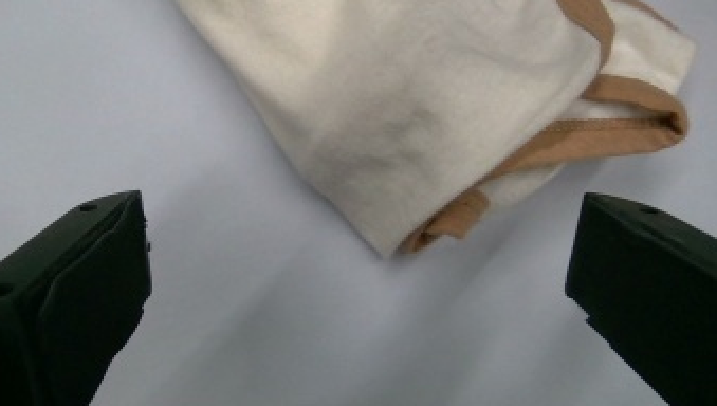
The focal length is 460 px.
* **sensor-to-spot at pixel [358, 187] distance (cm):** 12.1
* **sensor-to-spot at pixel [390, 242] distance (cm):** 12.0
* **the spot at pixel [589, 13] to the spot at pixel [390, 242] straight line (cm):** 8.2
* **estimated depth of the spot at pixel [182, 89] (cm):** 14.4
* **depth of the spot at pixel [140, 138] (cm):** 13.8
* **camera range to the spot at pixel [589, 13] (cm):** 12.7
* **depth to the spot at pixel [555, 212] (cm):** 13.7
